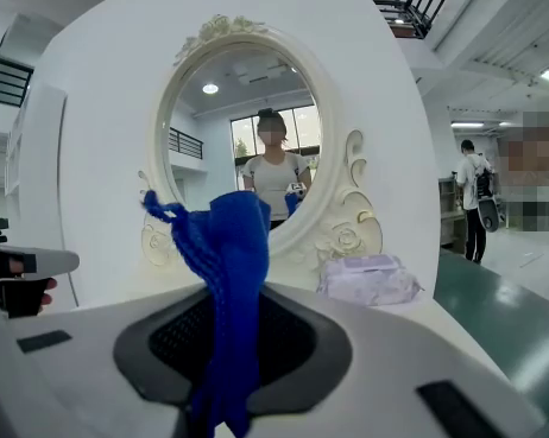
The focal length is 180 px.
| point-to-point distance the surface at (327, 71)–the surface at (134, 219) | 69.8 cm |
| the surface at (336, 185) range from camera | 37.1 cm |
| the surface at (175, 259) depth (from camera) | 46.7 cm |
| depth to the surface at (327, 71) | 34.9 cm |
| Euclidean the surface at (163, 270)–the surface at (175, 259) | 6.3 cm |
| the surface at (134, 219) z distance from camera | 47.1 cm |
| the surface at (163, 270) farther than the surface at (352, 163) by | 11.3 cm |
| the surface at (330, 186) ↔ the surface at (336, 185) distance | 1.3 cm |
